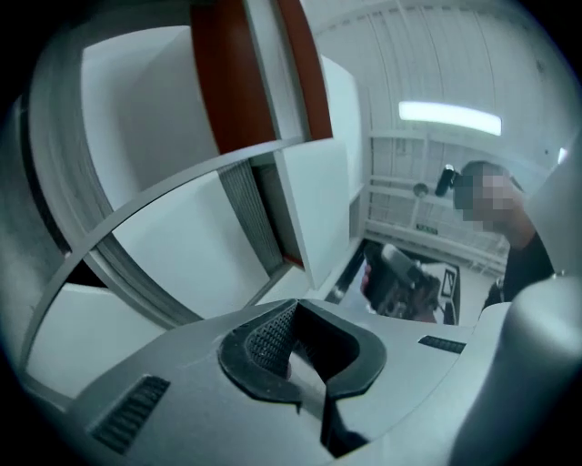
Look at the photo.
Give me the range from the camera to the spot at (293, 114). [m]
0.174 metres
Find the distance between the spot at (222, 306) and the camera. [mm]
177 millimetres
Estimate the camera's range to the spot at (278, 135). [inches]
6.8 inches
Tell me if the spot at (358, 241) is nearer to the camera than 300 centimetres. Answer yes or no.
Yes
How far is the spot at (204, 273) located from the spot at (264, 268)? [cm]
10.1 centimetres
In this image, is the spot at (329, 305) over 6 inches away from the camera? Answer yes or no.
No
